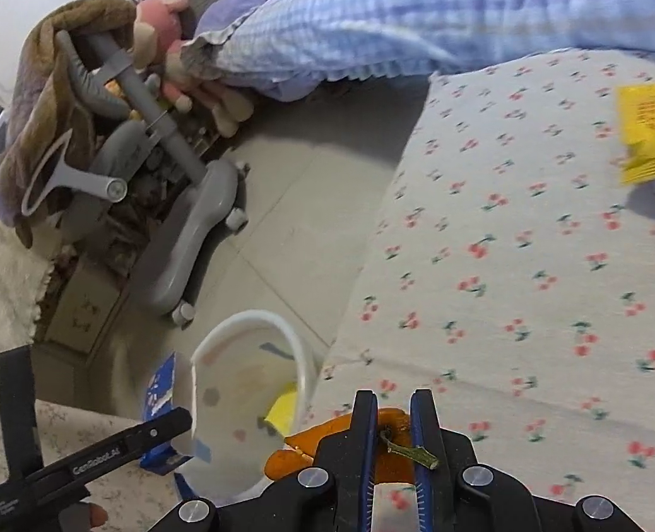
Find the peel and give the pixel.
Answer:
(385, 442)

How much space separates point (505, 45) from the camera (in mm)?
365

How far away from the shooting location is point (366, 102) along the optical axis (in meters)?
1.12

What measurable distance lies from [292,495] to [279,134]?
1435 millimetres

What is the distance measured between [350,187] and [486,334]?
764 mm

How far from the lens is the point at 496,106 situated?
0.29m

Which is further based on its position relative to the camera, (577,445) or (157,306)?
(157,306)

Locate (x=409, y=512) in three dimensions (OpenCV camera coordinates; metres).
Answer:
(0.040, 0.131, 0.175)

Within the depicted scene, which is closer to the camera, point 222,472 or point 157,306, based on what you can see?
point 222,472

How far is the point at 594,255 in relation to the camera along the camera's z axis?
0.593 ft

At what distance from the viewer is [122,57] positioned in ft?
3.30

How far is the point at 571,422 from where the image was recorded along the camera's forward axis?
14.7 cm

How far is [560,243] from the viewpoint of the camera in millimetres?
198

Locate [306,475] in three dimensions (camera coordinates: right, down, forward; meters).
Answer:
(-0.006, 0.045, 0.076)

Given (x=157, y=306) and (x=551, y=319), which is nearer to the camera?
(x=551, y=319)

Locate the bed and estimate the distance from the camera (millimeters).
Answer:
[581, 364], 158 millimeters

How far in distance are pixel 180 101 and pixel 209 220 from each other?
25.26 inches

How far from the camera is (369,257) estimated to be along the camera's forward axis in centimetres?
30.7

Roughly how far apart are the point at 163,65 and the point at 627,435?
5.633 ft
